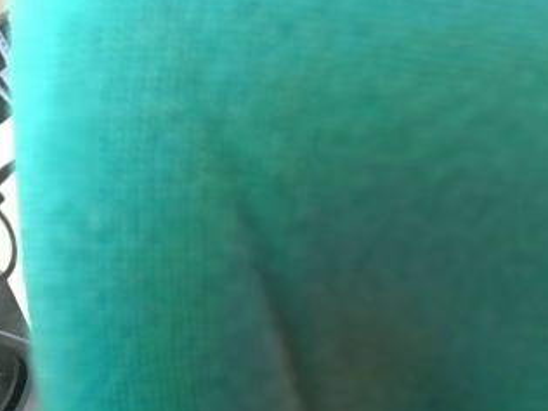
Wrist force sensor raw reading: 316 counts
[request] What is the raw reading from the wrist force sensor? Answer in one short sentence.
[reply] The wrist force sensor's raw reading is 316 counts.
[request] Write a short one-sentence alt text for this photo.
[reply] A blurry close-up of teal-green fabric with a crease, with some dark objects at the left edge.
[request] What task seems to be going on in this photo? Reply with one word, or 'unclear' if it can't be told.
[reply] Unclear
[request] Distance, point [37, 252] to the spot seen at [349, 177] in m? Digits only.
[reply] 0.025
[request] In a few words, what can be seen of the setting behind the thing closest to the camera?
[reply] A bright background with dark items
